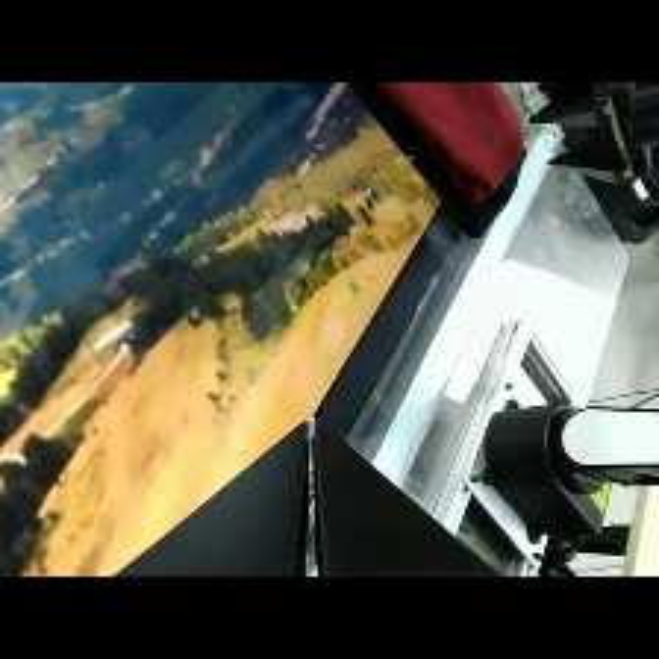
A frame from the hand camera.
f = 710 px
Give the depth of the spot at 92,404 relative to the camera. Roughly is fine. Depth: 50 cm.
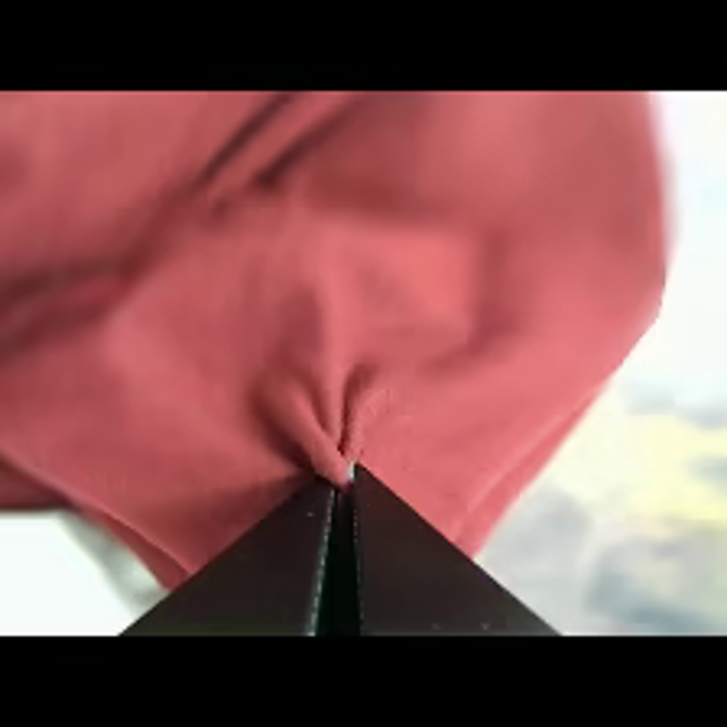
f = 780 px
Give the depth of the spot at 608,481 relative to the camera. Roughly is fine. Depth: 30 cm.
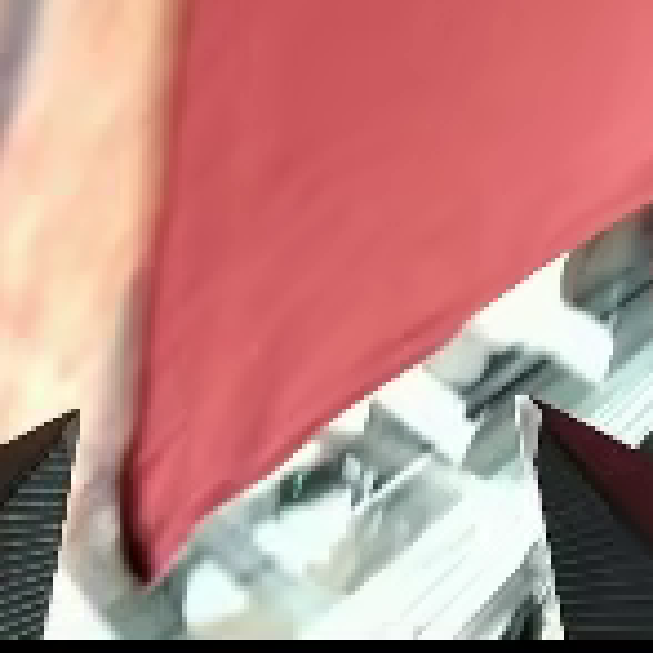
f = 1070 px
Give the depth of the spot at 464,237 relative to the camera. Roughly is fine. Depth: 40 cm.
